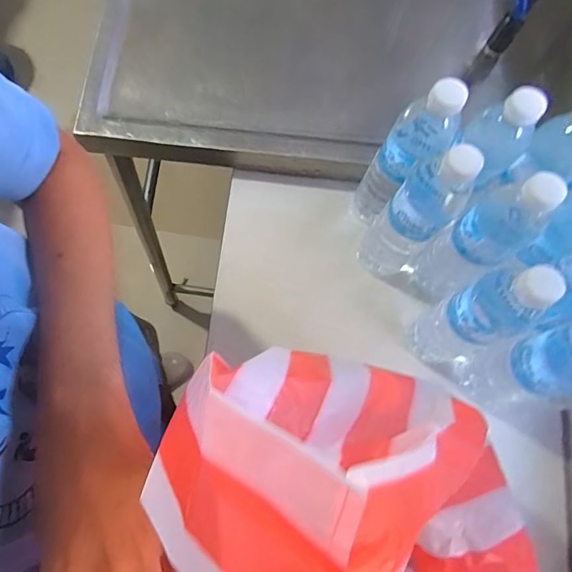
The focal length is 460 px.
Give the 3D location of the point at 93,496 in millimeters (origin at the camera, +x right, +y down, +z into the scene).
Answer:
(-100, 109, 218)

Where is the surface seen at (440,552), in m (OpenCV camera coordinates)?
(0.089, 0.160, 0.284)

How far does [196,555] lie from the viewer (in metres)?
0.16

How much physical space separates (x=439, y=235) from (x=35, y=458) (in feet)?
1.64

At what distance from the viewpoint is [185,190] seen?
69.97 inches

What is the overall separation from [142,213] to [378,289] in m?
0.44

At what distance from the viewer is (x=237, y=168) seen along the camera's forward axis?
0.63 metres

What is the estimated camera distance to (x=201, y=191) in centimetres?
175.9

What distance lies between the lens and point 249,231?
2.081ft

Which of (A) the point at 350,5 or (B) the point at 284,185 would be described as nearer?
(B) the point at 284,185

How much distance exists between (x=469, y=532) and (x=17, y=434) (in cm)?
28.1

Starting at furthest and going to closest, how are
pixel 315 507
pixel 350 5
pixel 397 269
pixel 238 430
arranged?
pixel 350 5
pixel 397 269
pixel 238 430
pixel 315 507

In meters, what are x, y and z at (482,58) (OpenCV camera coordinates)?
(0.256, -0.305, 0.700)

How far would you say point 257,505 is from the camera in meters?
0.15

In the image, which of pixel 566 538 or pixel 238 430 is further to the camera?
pixel 566 538

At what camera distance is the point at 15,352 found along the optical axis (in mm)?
259

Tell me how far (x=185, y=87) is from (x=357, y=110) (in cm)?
23.4

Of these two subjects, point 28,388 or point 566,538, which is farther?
point 566,538

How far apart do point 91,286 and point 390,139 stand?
351 millimetres

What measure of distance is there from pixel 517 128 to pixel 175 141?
1.230 feet

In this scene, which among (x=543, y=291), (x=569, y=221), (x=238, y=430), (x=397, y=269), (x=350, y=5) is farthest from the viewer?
(x=350, y=5)

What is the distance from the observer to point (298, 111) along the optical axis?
25.37 inches

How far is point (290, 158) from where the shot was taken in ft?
2.01
